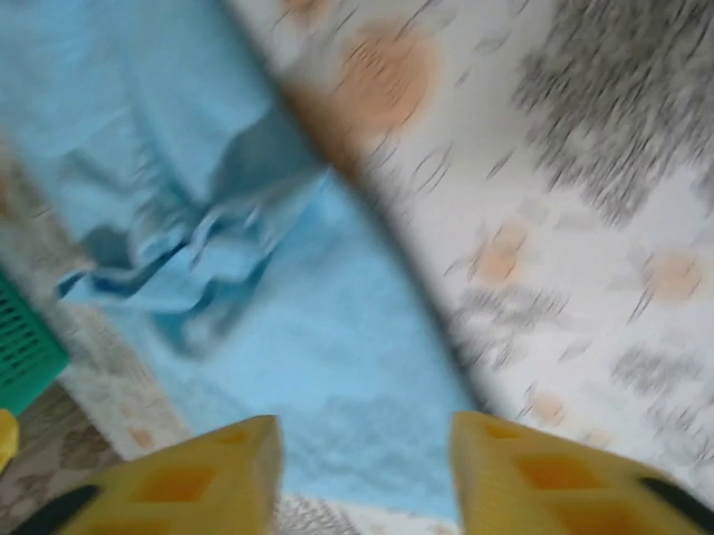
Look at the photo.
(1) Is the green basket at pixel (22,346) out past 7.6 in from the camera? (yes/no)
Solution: Yes
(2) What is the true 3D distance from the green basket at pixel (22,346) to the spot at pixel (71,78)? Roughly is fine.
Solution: Approx. 15 in
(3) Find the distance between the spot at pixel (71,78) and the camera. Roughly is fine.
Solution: Approx. 8 in
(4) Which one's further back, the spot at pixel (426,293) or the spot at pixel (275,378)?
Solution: The spot at pixel (275,378)
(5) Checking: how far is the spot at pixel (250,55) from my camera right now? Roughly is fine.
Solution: Approx. 6 in
